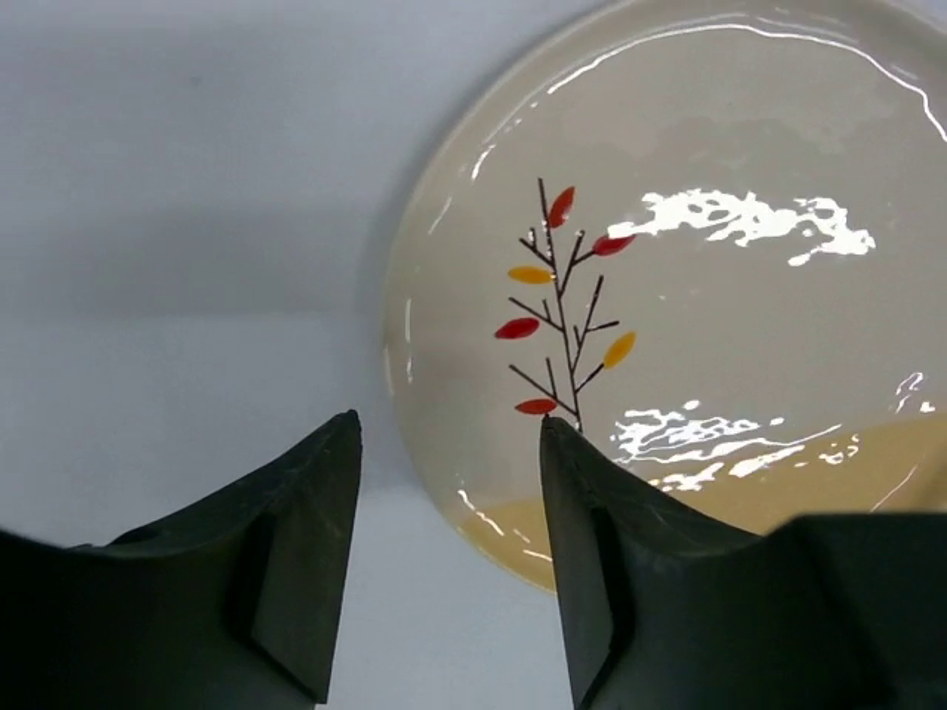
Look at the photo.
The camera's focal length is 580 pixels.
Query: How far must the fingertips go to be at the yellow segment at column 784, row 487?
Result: 0.131 meters, roughly.
